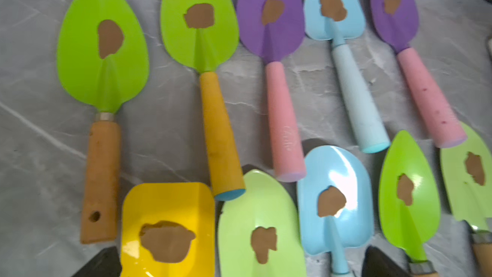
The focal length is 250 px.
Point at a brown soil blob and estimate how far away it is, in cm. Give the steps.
Pixel: (167, 242)
Opposite edges: (141, 230), (188, 252)
Apparent size = √((188 − 141)² + (252 − 230)²) = 52 px
Physical size ≈ 4.0 cm
Depth = focal length × physical size ÷ apparent size = 250 × 4.0 ÷ 52 = 19.2 cm
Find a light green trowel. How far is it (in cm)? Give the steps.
Pixel: (260, 242)
Opposite edges: (220, 264), (304, 255)
Apparent size = √((304 − 220)² + (264 − 255)²) = 84 px
Physical size ≈ 7.3 cm
Depth = focal length × physical size ÷ apparent size = 250 × 7.3 ÷ 84 = 21.7 cm
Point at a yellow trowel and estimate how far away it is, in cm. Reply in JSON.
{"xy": [169, 273], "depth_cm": 19.3}
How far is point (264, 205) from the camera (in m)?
0.217
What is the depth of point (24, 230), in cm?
18.5
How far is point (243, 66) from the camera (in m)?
0.244
